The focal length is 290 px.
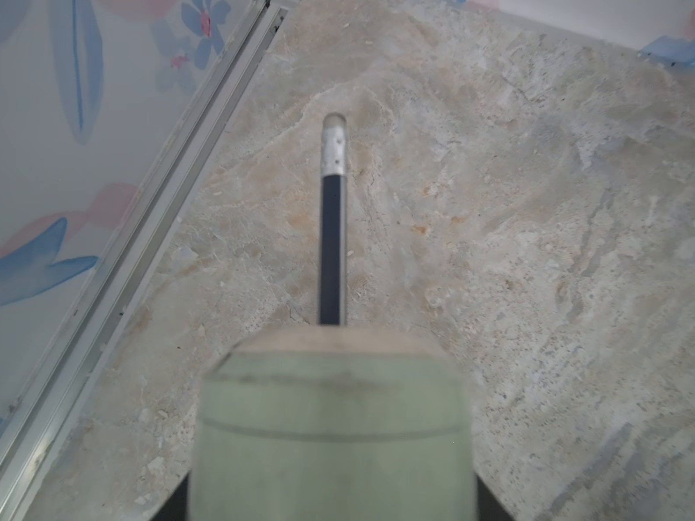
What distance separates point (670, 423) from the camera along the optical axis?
174mm

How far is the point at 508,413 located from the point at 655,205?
0.175 metres

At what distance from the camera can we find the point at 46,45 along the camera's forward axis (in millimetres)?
151

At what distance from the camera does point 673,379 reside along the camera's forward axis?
0.182 metres

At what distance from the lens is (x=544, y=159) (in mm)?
221

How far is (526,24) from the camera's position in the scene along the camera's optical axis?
260mm

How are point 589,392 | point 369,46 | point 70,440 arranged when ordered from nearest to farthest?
point 70,440 < point 589,392 < point 369,46

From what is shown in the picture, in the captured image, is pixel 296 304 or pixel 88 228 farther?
pixel 88 228

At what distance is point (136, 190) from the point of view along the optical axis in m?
0.238

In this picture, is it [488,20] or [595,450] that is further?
[488,20]

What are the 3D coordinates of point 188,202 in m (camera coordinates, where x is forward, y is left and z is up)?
(0.192, 0.108, 0.037)

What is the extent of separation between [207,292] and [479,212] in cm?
18.6

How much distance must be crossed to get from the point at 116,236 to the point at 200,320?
5.00 inches

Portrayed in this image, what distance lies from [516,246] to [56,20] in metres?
0.298

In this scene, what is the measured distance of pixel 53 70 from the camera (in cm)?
15.8

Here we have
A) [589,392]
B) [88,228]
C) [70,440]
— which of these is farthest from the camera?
[88,228]

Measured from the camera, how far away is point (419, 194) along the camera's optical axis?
206mm

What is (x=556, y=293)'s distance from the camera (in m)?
0.192

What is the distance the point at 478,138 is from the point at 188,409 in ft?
0.838

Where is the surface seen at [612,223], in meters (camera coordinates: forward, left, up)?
(0.209, -0.179, 0.023)

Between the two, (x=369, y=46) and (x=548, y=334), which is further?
(x=369, y=46)

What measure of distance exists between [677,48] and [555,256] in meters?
0.232

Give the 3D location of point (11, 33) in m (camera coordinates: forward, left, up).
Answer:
(0.137, 0.168, 0.107)
